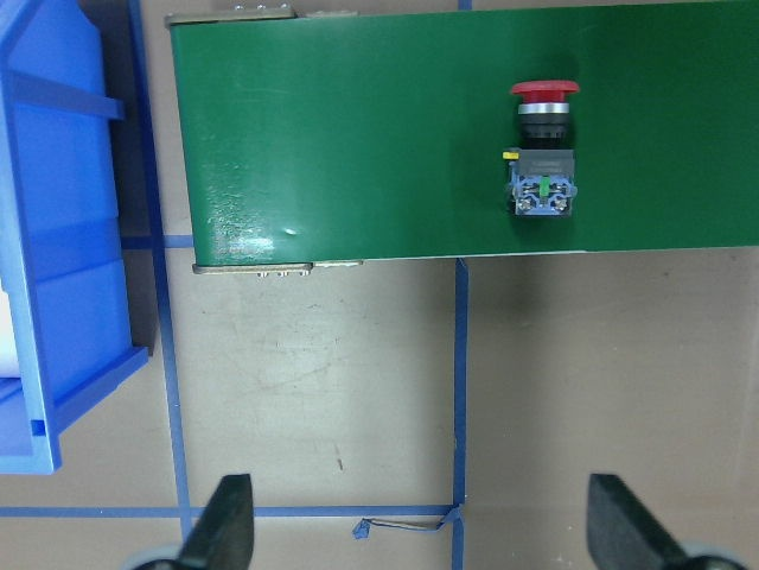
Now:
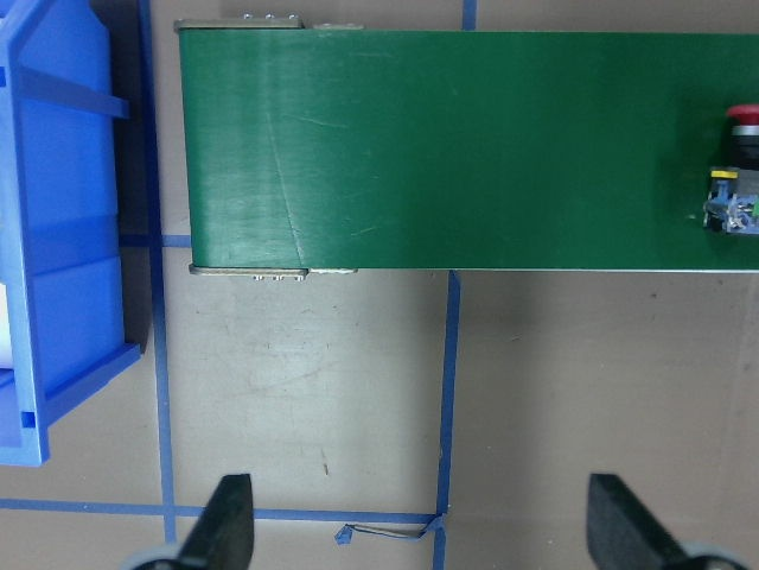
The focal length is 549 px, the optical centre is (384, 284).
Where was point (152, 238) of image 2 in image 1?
[154, 239]
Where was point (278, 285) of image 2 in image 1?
[283, 281]
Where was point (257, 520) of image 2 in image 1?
[269, 518]
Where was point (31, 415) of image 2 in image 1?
[41, 423]
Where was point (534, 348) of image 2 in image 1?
[545, 333]
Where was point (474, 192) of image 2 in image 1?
[477, 177]
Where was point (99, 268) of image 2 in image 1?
[102, 272]
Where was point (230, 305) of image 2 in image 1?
[236, 304]
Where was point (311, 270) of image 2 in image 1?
[315, 264]
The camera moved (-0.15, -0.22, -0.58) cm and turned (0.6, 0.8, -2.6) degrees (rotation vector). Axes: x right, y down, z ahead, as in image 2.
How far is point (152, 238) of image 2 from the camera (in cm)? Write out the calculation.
In image 1: (154, 239)
Lens distortion: small
Without the rotation = (154, 239) rotated by (-0.6, -0.8, 2.6) degrees = (147, 234)
Shift in x = 147 − 152 = -5 px, too small to triangulate
Depth by eye ≈ 43.7 cm
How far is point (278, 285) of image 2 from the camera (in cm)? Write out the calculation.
In image 1: (283, 281)
Lens distortion: small
Without the rotation = (283, 281) rotated by (-0.6, -0.8, 2.6) degrees = (275, 282)
Shift in x = 275 − 278 = -3 px, too small to triangulate
Depth by eye ≈ 44.3 cm
